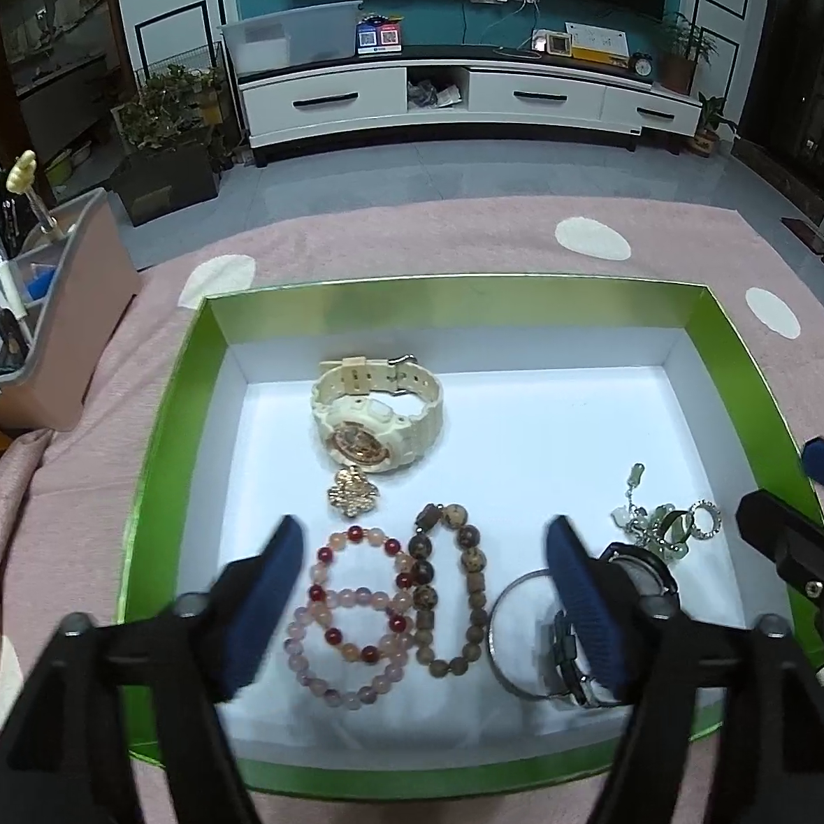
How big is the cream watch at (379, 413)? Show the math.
Real size ≈ 6.0 cm
Edges: (314, 416), (441, 411)
Size in pixels = √((441 − 314)² + (416 − 411)²) = 127 px
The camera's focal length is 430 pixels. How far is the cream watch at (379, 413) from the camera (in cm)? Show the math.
Distance = focal length × real size ÷ size in pixels = 430 × 6.0 ÷ 127 = 20.3 cm
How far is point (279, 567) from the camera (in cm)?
9.3
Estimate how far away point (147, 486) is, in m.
0.14
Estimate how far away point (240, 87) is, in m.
1.10
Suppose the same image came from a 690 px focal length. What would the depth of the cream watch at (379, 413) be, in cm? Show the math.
Distance = focal length × real size ÷ size in pixels = 690 × 6.0 ÷ 127 = 32.6 cm
